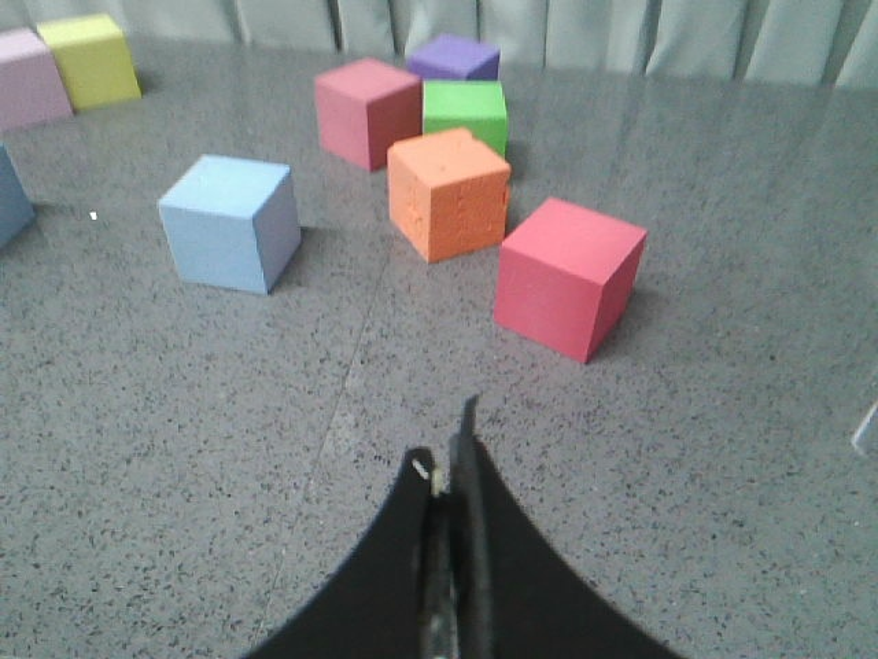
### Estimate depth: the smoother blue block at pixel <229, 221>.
39.3 cm

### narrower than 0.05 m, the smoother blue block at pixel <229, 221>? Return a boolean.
False

